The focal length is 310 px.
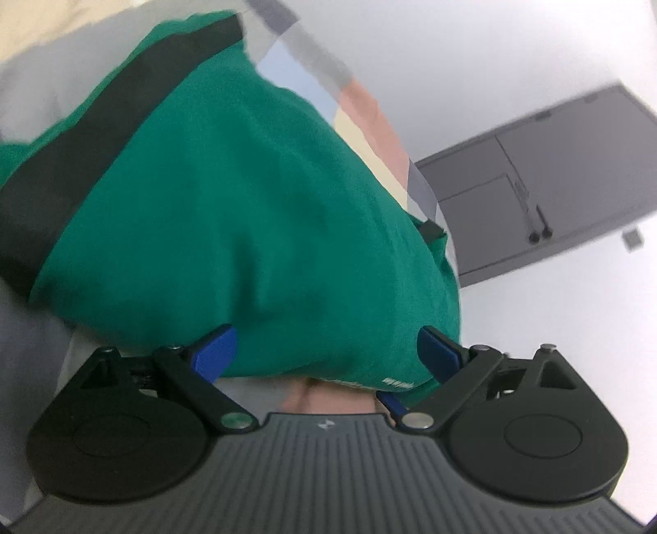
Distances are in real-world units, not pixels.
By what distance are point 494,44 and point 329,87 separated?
1367 millimetres

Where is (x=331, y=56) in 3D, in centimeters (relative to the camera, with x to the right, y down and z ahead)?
(0.8, -43.3, 52.3)

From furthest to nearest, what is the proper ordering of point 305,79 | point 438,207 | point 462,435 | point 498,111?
point 498,111
point 438,207
point 305,79
point 462,435

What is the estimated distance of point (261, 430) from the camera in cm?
5.9

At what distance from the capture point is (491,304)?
1.166 m

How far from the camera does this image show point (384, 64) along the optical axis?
133.9 centimetres

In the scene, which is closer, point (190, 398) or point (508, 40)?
point (190, 398)

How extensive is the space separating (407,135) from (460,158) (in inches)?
13.87

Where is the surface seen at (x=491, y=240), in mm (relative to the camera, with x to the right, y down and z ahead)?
(768, -135, 1306)

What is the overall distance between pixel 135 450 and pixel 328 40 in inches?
66.13

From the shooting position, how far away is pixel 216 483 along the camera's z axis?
43mm

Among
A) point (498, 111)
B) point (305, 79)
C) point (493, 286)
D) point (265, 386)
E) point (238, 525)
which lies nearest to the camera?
point (238, 525)

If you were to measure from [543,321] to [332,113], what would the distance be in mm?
1078

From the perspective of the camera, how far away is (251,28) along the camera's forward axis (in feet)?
1.174

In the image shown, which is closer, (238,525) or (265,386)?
(238,525)

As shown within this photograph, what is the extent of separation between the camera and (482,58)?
1.208 metres

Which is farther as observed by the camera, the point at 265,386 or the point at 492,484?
the point at 265,386

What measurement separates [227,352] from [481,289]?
1.315 metres

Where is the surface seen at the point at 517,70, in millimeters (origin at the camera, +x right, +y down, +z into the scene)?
(1064, -1114, 1217)

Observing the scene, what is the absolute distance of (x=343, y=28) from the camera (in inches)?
46.38

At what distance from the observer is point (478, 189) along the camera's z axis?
1.488m

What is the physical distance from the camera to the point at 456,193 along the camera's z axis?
1582 mm

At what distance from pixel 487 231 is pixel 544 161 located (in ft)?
1.782
